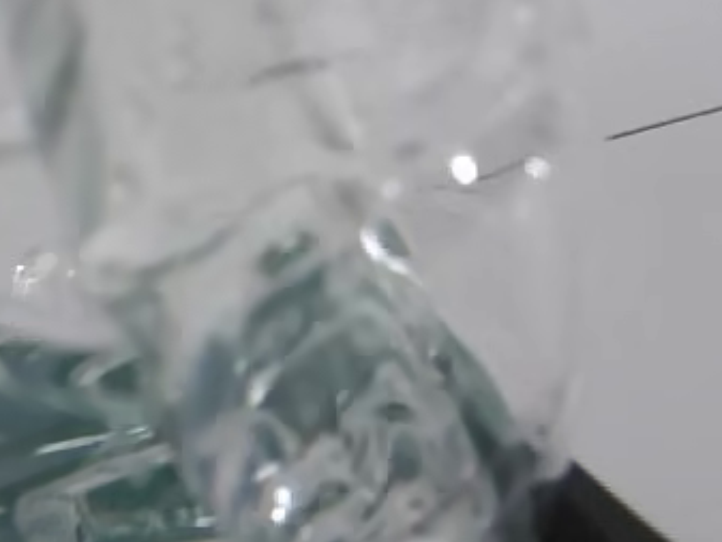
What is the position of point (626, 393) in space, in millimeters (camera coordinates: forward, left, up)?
(419, -102, -47)

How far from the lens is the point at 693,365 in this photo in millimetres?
416

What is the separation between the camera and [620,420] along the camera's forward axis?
0.415 meters

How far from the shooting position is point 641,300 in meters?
0.436

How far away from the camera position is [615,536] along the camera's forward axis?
0.315 ft

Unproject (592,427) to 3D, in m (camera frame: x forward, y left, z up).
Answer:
(0.418, -0.089, -0.060)

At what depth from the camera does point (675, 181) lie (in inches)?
17.98

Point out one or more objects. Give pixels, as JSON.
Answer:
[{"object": "bottle", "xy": [211, 345]}]

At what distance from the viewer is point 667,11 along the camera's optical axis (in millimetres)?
500

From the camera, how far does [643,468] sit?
403 mm

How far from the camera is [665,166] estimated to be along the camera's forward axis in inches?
18.16
